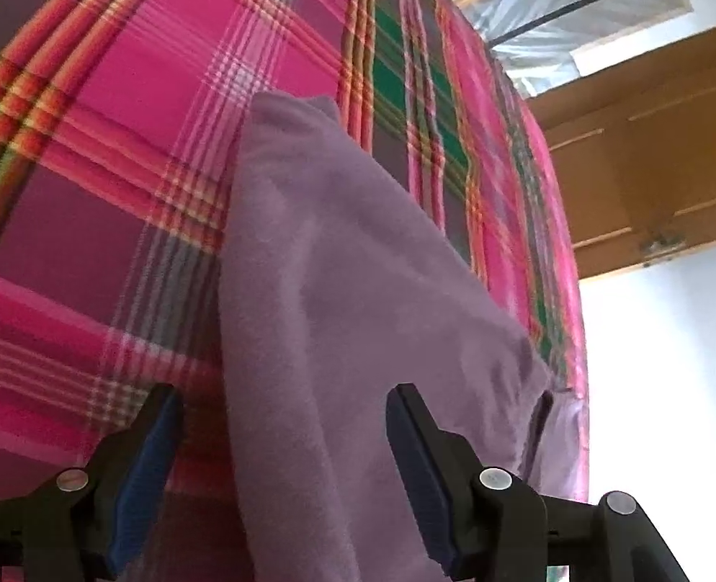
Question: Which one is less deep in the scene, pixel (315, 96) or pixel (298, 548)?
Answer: pixel (298, 548)

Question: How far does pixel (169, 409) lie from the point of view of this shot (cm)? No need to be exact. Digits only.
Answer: 10

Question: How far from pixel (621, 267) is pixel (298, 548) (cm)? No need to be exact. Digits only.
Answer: 164

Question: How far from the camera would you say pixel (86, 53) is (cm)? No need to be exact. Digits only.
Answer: 11

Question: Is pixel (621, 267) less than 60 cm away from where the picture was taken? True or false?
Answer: false

